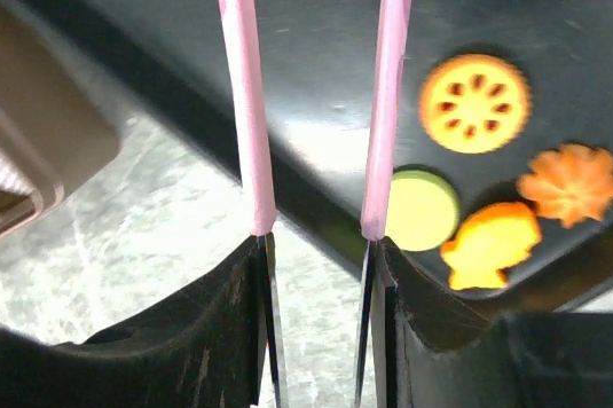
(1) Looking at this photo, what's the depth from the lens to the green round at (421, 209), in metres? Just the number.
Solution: 0.246
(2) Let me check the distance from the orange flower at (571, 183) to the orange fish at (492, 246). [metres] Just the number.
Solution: 0.046
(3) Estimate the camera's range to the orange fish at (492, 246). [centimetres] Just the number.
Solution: 23.8
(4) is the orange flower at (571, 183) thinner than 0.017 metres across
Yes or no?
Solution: No.
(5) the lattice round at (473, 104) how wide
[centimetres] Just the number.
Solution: 4.8
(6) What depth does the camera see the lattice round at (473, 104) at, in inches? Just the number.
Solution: 8.4
